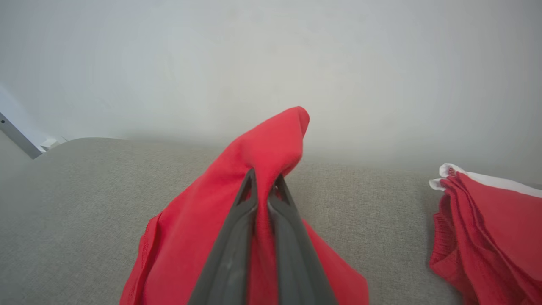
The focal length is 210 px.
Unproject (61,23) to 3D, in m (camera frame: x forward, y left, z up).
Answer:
(0.406, 0.435, 0.266)

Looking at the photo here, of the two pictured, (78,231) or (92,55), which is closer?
(78,231)

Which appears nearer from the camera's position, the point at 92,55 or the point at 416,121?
the point at 416,121

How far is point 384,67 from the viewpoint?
1.002 ft

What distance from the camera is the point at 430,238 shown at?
0.20 meters

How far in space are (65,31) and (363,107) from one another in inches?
24.55

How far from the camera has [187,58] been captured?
383 millimetres

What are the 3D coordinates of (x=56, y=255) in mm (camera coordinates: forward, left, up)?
(206, 226, -110)

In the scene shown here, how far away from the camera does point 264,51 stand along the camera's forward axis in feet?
1.11

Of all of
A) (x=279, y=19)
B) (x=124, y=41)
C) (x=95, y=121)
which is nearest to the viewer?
(x=279, y=19)

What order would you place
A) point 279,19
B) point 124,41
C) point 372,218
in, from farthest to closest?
point 124,41, point 279,19, point 372,218

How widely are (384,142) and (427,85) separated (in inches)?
4.71

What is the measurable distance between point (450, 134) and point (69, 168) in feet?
2.01

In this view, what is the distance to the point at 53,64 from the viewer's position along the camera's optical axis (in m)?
0.49

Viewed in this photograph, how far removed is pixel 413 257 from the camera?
0.619 feet

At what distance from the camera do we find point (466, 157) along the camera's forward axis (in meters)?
0.36

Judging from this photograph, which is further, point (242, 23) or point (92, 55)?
point (92, 55)

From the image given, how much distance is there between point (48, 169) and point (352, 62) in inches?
19.69

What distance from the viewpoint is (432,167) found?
39.3 cm

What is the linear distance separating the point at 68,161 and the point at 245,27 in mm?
352

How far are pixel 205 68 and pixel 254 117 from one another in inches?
5.07

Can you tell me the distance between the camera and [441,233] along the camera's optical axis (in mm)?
183

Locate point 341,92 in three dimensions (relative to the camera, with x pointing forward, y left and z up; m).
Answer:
(0.348, -0.118, 0.099)
